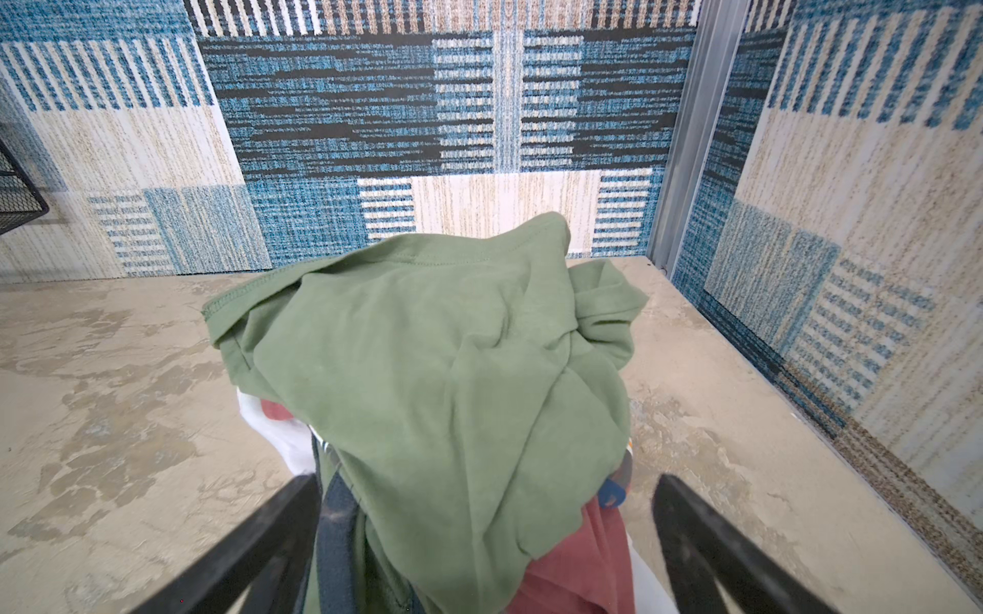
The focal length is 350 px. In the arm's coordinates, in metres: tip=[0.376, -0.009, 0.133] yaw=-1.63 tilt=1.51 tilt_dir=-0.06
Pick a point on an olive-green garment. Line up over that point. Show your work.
Olive-green garment: pixel (445, 352)
Spot straight below the gripper: (486, 588)
Offset right in the picture ≈ -0.018 m
Offset up in the picture ≈ 0.076 m
Picture right, in the arm's axes = (cos(yaw), sin(yaw)) = (cos(-1.63), sin(-1.63)) = (-0.059, -0.998)
Picture up, in the arm's axes = (-sin(yaw), cos(yaw)) = (0.998, -0.059)
Move = offset right × picture right + offset up × picture up = -0.018 × (-0.059, -0.998) + 0.076 × (0.998, -0.059) = (0.077, 0.013) m
New position = tip + move = (0.376, -0.009) + (0.077, 0.013) = (0.453, 0.004) m
Distance to move = √(0.077² + 0.013²) = 0.078 m
Already lined up (within 0.02 m)? 0.078 ≥ 0.02, so no
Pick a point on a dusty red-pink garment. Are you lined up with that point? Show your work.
Dusty red-pink garment: pixel (578, 580)
Spot straight below the gripper: (486, 588)
Offset right in the picture ≈ 0.036 m
Offset up in the picture ≈ 0.011 m
Picture right, in the arm's axes = (cos(yaw), sin(yaw)) = (cos(-1.63), sin(-1.63)) = (-0.059, -0.998)
Picture up, in the arm's axes = (-sin(yaw), cos(yaw)) = (0.998, -0.059)
Move = offset right × picture right + offset up × picture up = 0.036 × (-0.059, -0.998) + 0.011 × (0.998, -0.059) = (0.009, -0.037) m
New position = tip + move = (0.376, -0.009) + (0.009, -0.037) = (0.385, -0.046) m
Distance to move = √(0.009² + (-0.037)²) = 0.038 m
Lined up (within 0.02 m)? 0.038 ≥ 0.02, so no
